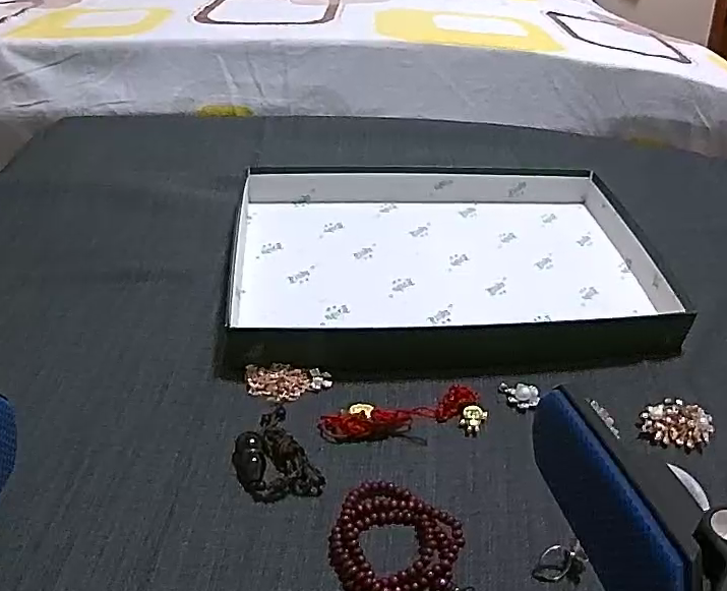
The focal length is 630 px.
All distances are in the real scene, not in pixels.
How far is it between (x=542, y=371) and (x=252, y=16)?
0.69m

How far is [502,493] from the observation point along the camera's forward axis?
0.33 metres

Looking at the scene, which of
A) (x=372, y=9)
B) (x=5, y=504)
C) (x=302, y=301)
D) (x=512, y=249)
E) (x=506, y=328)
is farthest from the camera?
(x=372, y=9)

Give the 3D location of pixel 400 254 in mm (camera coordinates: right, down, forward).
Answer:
(29, -32, 500)

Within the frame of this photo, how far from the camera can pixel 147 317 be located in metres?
0.42

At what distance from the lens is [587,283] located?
48.5 cm

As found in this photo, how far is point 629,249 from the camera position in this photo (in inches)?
19.82

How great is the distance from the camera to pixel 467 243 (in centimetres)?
51.8

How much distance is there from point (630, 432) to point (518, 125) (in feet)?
1.67

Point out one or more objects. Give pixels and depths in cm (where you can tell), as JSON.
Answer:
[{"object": "gold brooch", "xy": [675, 424], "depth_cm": 36.3}, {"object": "bed", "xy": [236, 20], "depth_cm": 82.2}, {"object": "shallow dark box", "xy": [455, 351], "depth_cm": 40.1}, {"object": "ring", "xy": [558, 565]}, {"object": "red cord charm", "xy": [378, 422]}, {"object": "dark red bead bracelet", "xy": [399, 544]}]

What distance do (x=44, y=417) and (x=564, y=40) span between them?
0.81 meters

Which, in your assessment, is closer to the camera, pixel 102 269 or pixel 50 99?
pixel 102 269

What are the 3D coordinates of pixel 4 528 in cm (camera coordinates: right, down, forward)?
(-18.3, 13.0, 27.6)

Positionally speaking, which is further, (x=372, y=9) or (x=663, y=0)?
(x=663, y=0)

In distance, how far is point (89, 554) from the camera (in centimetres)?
27.6

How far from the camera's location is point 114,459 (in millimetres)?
325

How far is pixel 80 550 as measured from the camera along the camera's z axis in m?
0.28

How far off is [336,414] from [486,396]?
0.315 feet
